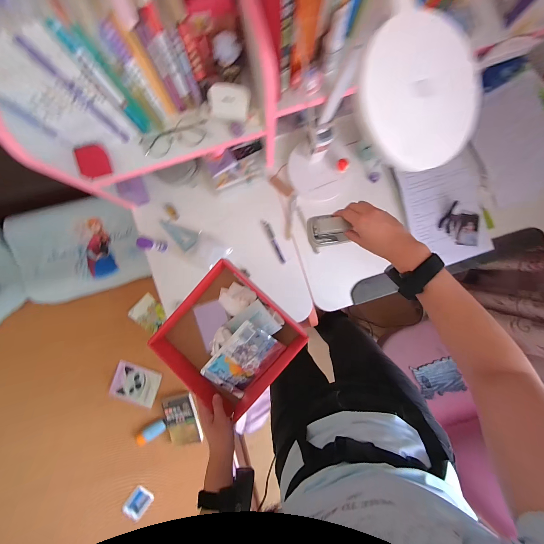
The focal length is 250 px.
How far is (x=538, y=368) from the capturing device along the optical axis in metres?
0.801

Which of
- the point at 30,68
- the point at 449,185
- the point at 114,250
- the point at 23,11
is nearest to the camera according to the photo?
the point at 23,11

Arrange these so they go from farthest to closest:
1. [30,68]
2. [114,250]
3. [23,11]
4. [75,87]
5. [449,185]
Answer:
1. [114,250]
2. [449,185]
3. [75,87]
4. [30,68]
5. [23,11]

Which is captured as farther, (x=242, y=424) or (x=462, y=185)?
(x=242, y=424)

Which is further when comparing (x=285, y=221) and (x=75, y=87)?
(x=285, y=221)

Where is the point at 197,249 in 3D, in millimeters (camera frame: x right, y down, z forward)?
(-199, -61, 676)

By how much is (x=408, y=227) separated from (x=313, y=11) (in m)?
0.527

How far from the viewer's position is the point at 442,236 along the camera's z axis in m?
0.704

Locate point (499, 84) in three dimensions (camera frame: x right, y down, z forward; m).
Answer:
(0.603, -0.497, 0.671)

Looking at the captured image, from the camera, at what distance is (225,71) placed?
454 mm

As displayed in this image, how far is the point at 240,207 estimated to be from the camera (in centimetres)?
68.7

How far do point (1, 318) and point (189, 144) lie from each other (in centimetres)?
92.8

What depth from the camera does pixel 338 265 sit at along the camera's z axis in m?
0.712

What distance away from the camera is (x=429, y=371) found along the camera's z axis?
97.1cm

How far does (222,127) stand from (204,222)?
248 millimetres

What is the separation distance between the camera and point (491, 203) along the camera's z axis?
709 millimetres

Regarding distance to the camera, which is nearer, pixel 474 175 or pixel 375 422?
pixel 375 422

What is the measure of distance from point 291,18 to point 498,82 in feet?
2.259

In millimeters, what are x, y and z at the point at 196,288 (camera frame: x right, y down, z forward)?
(-140, 31, 471)

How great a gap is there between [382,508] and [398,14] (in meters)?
0.472

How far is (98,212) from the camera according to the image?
0.780 m

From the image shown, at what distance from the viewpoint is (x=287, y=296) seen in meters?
0.714

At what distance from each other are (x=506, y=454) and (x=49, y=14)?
671 mm
